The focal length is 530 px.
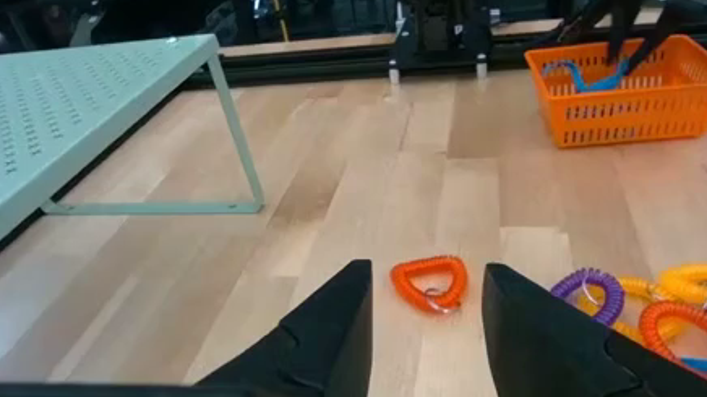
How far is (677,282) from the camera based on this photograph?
12.01 inches

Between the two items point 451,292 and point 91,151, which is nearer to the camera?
point 91,151

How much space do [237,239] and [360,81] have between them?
333 millimetres

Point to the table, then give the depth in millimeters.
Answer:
(386, 172), 489 millimeters

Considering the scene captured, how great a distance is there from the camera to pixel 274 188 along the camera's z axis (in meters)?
0.505

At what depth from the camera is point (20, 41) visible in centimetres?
241.2

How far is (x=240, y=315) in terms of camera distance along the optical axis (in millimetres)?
371

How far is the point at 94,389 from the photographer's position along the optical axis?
37 mm

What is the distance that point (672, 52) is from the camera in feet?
1.618

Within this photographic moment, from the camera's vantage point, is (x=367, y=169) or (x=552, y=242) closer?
(x=552, y=242)

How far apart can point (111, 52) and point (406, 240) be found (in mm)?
263

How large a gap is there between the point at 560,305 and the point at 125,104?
10.83 inches

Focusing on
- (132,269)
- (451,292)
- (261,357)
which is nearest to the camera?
(261,357)

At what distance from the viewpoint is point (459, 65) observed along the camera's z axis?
24.82 inches

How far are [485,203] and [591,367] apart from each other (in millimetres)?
361

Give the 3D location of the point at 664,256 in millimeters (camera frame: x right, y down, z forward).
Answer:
(202, 38, 332)

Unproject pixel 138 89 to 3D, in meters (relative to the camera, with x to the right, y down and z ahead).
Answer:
(-0.127, -0.064, 0.313)

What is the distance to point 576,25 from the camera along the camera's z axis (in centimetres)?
55.6
